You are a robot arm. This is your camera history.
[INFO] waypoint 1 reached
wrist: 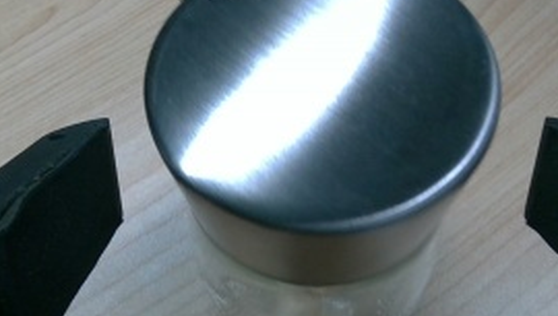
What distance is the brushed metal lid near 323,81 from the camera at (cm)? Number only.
7.0
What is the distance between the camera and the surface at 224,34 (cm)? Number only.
7.5
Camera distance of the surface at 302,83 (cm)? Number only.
7.0
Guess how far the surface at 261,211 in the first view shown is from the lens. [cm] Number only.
6.2
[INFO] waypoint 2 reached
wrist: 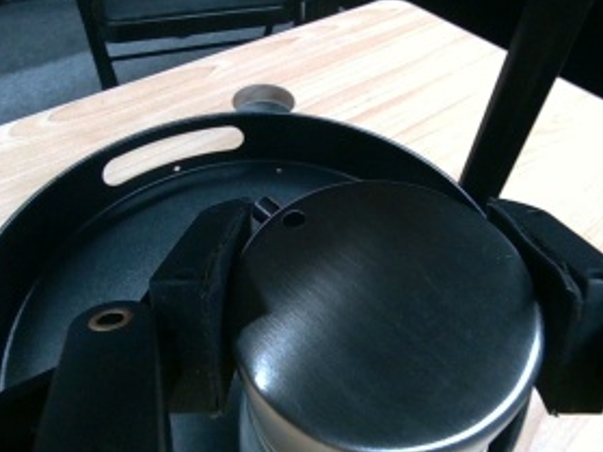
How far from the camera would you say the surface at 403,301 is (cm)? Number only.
7.6
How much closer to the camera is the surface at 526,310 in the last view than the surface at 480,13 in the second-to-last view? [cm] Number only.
13.2
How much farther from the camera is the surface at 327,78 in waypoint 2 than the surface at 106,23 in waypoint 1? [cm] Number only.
19.0
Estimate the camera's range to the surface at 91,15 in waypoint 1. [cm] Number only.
21.9
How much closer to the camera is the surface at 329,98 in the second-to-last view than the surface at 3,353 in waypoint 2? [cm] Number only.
15.9
